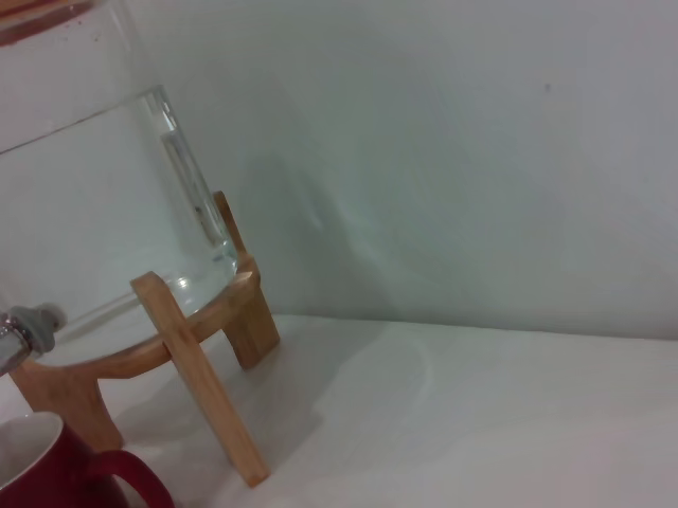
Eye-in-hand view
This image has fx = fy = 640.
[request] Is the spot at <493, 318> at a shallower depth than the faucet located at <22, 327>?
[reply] No.
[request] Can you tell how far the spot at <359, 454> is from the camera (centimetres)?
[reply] 39.2 cm.
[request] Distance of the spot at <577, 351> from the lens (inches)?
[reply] 16.3 in.
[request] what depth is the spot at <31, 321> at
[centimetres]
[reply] 37.5 cm.
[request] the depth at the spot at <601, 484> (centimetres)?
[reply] 31.4 cm.
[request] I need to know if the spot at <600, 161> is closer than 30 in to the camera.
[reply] Yes.
